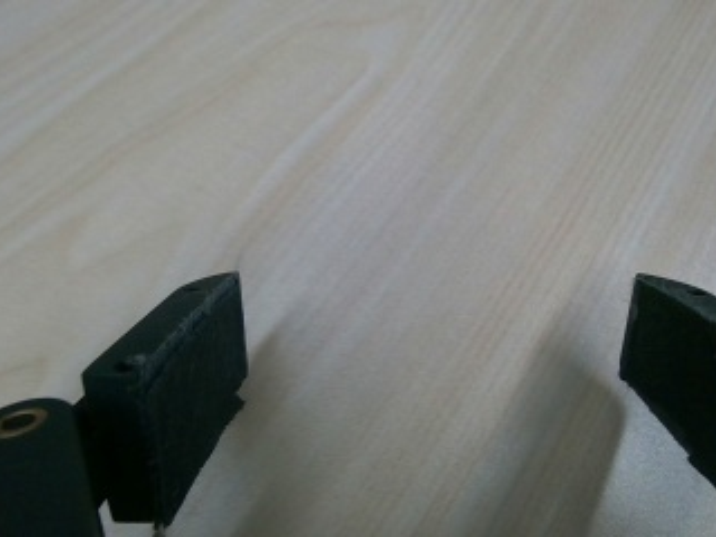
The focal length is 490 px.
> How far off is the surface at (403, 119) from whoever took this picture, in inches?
Roughly 5.4in
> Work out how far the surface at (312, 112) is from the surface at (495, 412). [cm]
Roughly 9.4cm
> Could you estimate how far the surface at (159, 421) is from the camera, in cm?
Roughly 6.6cm
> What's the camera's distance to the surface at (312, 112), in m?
Roughly 0.139m
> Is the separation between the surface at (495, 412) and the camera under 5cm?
No
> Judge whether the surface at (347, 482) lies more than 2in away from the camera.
Yes
